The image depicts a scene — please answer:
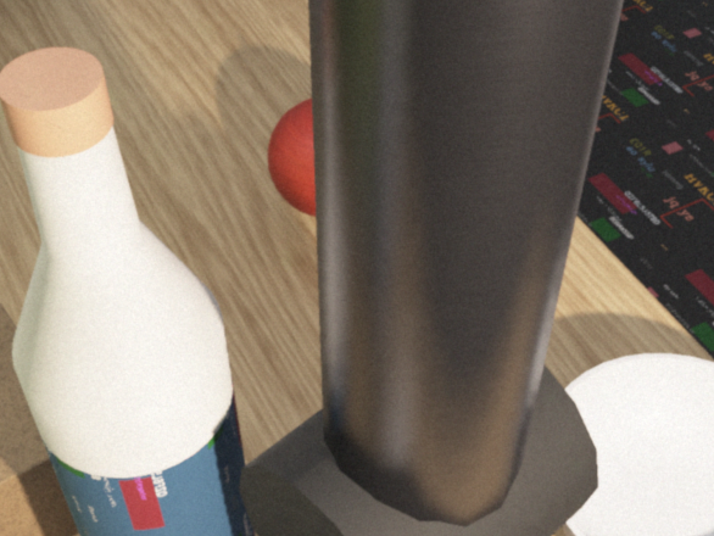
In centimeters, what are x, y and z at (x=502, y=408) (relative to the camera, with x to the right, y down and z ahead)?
(4.4, 4.2, 32.2)

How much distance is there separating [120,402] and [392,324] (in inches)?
4.88

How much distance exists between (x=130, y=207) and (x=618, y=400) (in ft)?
1.054

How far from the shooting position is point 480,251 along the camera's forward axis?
0.866 feet

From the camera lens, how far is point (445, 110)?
231 mm

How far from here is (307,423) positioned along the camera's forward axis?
40.1 cm

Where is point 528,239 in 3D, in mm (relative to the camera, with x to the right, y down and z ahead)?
(42, -7, 267)

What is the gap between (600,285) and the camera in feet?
2.169

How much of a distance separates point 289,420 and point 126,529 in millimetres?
180

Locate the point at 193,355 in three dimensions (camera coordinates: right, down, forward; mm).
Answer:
(-57, 30, 378)

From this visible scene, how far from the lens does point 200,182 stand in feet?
2.391

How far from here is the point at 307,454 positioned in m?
0.373

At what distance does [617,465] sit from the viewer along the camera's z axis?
0.567 m

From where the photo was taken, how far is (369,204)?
26.1 cm

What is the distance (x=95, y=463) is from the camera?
0.391 m
